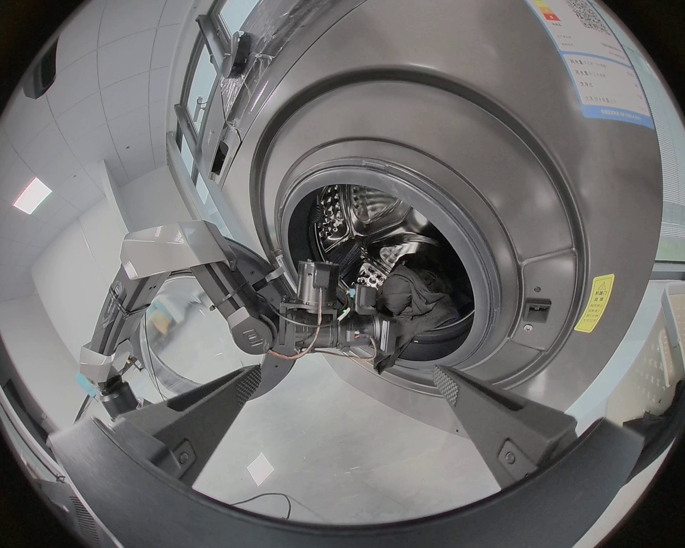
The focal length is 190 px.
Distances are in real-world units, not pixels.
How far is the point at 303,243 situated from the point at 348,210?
292 mm

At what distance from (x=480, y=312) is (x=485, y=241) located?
69 mm

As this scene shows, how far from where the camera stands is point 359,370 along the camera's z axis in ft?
1.400

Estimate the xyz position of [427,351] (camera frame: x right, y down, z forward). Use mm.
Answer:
(136, 125, 268)

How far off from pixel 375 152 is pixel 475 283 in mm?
133

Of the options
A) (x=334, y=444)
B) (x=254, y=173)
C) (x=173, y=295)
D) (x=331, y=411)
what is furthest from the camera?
(x=331, y=411)

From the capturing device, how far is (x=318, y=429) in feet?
1.627

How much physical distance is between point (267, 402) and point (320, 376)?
264 mm

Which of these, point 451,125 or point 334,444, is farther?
point 334,444

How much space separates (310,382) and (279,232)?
651 mm

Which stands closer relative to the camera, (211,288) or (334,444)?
(211,288)

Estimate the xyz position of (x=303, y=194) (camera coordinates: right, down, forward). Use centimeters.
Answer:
(-4.5, -9.0, 20.1)

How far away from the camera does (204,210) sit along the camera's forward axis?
2.583m

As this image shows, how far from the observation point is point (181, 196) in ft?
8.166

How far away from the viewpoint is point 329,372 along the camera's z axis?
695 mm

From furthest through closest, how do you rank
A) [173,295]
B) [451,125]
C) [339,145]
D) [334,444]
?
[334,444], [173,295], [339,145], [451,125]

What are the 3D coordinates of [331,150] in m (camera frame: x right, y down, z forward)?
(-0.010, -0.112, 0.151)

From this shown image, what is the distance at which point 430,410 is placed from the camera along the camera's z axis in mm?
321

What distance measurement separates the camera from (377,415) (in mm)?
476

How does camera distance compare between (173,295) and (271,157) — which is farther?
(173,295)

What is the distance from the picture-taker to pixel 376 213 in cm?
50.6

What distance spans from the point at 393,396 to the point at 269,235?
0.464 metres

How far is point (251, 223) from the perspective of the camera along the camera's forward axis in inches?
13.27
